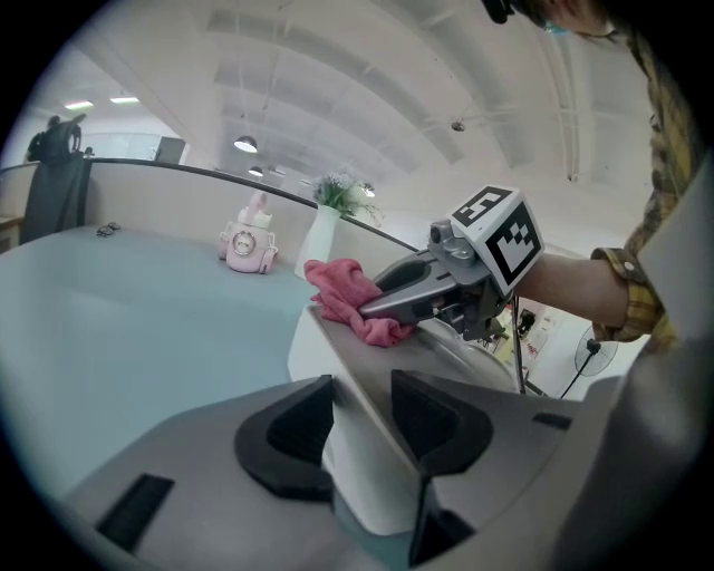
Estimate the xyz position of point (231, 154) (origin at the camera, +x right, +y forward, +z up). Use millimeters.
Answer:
(-3499, 3152, 3643)

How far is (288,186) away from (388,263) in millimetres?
5606

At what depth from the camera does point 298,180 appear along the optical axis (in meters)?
4.827

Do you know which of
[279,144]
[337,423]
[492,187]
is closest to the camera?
[337,423]

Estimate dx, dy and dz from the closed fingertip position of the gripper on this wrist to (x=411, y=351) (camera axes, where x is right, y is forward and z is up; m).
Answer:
(0.040, 0.039, -0.007)

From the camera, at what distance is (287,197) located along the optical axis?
55.9 centimetres

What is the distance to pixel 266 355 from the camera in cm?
19.0

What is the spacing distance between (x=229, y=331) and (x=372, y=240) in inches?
28.40

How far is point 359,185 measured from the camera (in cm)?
46.8

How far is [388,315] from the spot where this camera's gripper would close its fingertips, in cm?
6.1

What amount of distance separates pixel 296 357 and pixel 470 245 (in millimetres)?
186

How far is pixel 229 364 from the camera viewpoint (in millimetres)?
151

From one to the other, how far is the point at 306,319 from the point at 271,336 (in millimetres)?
129

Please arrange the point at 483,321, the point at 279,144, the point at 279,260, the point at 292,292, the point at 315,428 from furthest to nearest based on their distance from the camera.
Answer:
the point at 279,144, the point at 279,260, the point at 292,292, the point at 483,321, the point at 315,428

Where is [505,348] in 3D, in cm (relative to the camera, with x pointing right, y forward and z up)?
(124.2, 112.0, -51.7)

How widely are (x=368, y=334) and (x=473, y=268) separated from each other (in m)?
0.113

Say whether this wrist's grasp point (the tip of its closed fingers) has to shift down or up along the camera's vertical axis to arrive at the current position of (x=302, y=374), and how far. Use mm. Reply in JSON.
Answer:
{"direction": "down", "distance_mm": 20}

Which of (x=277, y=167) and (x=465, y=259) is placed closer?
(x=465, y=259)

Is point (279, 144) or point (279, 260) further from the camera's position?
point (279, 144)

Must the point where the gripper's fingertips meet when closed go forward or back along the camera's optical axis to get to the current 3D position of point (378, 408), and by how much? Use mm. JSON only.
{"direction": "back", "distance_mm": 22}

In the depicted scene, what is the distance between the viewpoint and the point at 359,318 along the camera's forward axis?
0.166 m

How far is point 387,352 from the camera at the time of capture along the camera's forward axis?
0.137 metres

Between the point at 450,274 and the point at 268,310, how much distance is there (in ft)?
0.956

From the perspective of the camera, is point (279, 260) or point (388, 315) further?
point (279, 260)

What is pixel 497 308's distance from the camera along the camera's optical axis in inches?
5.32

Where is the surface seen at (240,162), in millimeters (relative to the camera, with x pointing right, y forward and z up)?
(-3319, 3403, 3496)

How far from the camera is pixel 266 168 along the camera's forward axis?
4.166 metres
